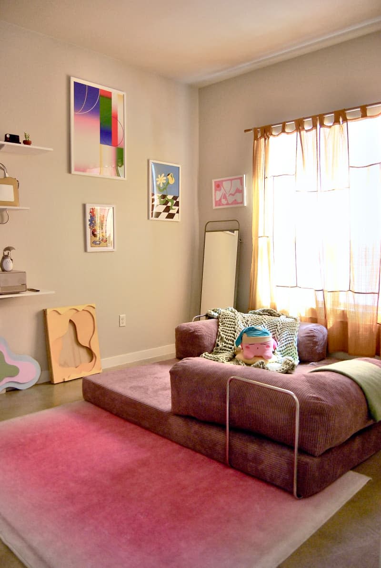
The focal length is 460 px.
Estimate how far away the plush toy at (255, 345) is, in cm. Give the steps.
Opposite edges: (234, 345), (276, 345)
Actual span ≈ 29.2 cm
Span in pixels = 276 - 234 = 42 px
Distance = focal length × actual span / span in pixels = 460 × 29.2 / 42 = 319.8 cm
